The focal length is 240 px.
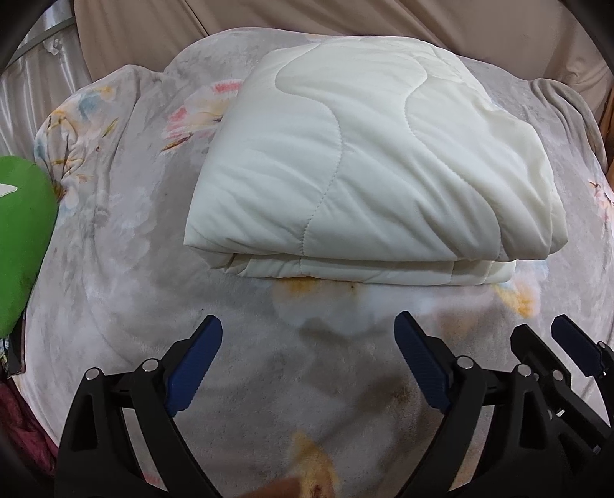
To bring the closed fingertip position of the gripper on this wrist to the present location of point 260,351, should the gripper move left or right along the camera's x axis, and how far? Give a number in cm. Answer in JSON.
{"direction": "left", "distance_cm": 3.3}

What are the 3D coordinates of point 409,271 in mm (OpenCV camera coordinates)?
(70, 15, 150)

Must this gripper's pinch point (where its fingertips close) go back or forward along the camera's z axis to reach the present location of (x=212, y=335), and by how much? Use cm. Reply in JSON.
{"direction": "back", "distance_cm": 3.1}

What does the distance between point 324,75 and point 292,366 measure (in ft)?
0.634

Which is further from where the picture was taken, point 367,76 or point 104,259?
point 104,259

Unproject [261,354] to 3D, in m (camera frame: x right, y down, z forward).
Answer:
(-0.032, 0.075, 0.153)

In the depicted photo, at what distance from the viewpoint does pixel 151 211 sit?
0.741ft

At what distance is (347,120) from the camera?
4.06 inches

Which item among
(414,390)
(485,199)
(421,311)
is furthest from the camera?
(421,311)

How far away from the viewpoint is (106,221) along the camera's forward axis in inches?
8.86

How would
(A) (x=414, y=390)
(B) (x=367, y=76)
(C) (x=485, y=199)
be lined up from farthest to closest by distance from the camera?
(A) (x=414, y=390), (B) (x=367, y=76), (C) (x=485, y=199)

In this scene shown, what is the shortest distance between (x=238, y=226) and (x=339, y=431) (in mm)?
147

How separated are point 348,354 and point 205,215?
0.423 feet

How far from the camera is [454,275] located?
0.476 feet

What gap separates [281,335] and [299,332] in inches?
0.52

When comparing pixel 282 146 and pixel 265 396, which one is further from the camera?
pixel 265 396

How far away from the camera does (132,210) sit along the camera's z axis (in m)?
0.230

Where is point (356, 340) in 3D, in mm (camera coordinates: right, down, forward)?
(35, 64, 154)

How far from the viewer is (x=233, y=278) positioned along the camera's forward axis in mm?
183

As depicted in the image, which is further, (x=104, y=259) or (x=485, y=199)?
(x=104, y=259)

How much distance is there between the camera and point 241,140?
0.401 feet

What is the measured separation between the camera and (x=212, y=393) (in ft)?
0.454

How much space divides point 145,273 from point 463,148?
0.261 m

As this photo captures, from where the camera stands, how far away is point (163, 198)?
233 mm

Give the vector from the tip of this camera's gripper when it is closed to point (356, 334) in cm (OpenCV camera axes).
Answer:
(3.5, 2.5, 2.6)

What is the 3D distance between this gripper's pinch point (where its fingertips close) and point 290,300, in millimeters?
43

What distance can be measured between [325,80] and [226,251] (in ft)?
0.397
